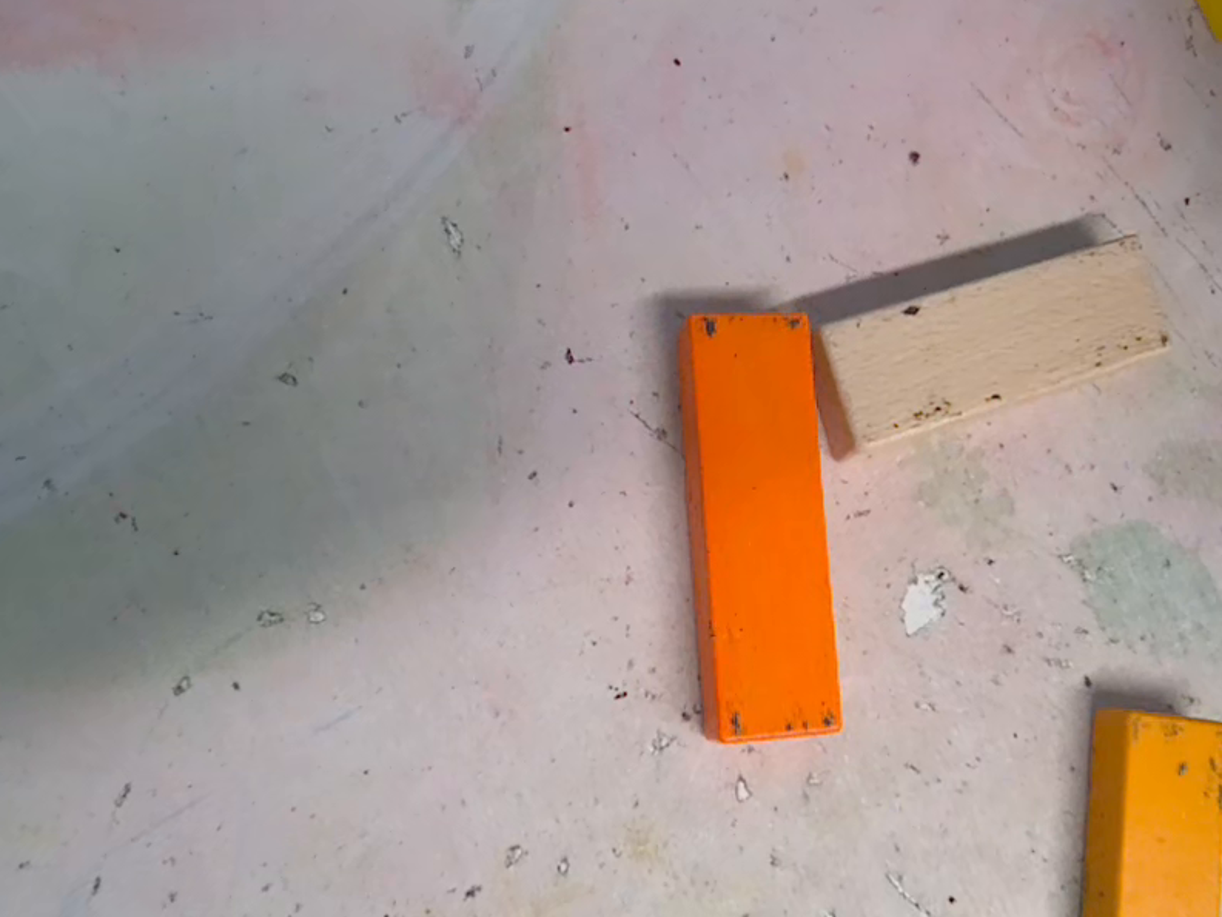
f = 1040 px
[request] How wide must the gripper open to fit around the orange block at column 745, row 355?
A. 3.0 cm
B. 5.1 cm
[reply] A
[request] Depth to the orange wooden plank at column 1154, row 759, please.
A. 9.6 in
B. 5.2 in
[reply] A
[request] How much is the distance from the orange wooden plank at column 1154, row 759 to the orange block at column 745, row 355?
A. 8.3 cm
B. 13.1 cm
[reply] B
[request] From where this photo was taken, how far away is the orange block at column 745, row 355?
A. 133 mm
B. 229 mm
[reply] B
